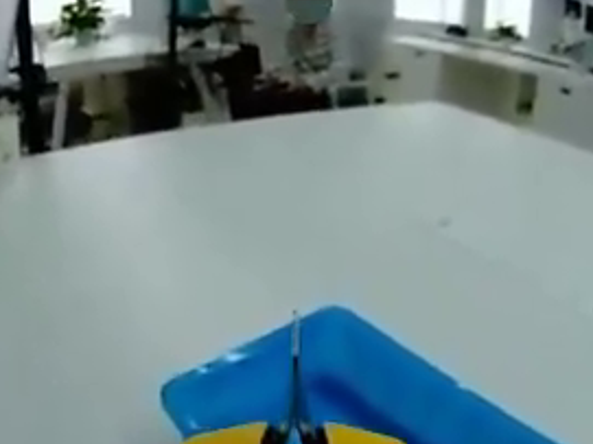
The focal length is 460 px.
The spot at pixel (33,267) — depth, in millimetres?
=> Around 379 millimetres.
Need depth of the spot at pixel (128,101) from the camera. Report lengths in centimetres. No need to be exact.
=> I'd estimate 261 centimetres.
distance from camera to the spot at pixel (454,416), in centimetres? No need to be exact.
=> 22 centimetres, roughly.
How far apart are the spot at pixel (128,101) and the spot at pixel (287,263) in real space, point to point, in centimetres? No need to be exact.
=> Around 254 centimetres, point to point.
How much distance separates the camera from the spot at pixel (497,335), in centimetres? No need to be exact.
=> 33 centimetres or so.
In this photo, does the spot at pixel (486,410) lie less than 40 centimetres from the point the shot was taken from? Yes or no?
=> yes
